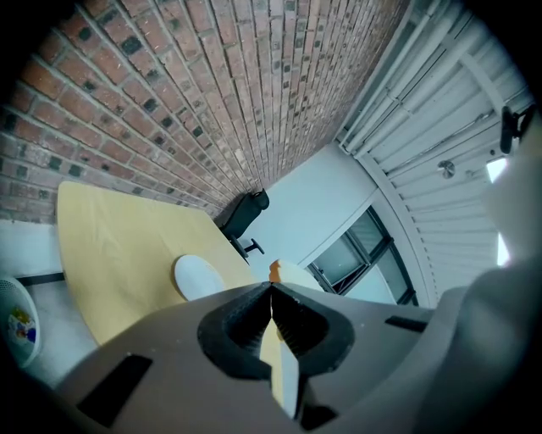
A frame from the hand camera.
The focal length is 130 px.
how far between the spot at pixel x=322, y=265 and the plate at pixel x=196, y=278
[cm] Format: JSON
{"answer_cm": 217.9}
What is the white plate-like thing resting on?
A light wooden table
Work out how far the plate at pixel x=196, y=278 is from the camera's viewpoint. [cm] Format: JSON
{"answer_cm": 26.3}
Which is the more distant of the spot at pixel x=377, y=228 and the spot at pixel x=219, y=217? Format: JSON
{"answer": "spot at pixel x=377, y=228"}
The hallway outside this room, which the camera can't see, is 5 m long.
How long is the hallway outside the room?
5 m
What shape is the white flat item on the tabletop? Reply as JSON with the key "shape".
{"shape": "round"}
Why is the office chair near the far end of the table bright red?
The chair isn't red; it is black.
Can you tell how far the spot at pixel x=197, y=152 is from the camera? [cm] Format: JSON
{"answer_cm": 49.5}
